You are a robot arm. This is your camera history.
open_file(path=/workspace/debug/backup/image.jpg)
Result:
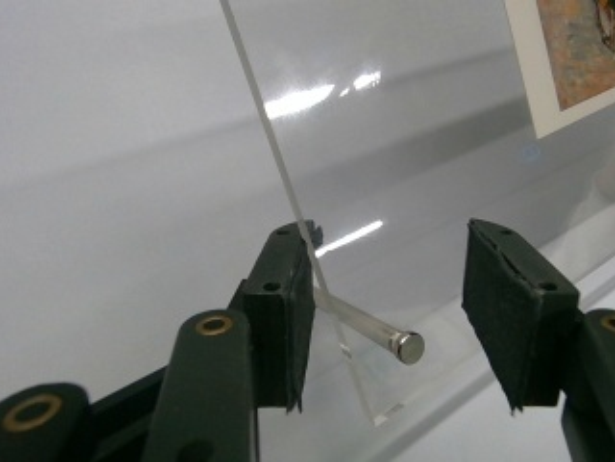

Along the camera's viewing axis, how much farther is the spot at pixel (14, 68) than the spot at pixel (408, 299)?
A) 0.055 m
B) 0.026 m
A
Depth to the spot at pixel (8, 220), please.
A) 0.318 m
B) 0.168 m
B
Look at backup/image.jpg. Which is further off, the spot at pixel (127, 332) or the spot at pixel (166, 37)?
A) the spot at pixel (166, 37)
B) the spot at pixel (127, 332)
A
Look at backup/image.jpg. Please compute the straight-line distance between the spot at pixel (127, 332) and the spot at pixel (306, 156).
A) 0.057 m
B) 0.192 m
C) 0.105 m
C
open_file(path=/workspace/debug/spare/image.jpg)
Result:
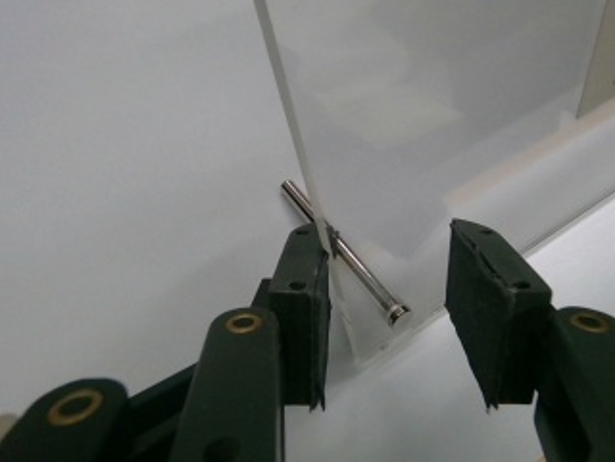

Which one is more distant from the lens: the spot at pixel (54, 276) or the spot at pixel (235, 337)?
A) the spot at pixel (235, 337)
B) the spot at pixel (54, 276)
B
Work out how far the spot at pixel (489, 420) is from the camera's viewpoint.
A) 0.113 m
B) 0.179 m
A
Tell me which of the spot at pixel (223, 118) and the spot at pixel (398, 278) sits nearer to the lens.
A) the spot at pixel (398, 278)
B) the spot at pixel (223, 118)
A
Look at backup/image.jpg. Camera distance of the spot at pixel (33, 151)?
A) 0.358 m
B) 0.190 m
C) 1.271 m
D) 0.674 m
B
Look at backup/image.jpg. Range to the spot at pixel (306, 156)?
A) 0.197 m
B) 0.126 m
A
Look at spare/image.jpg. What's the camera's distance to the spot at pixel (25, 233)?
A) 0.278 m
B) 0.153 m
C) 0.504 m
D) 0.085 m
B
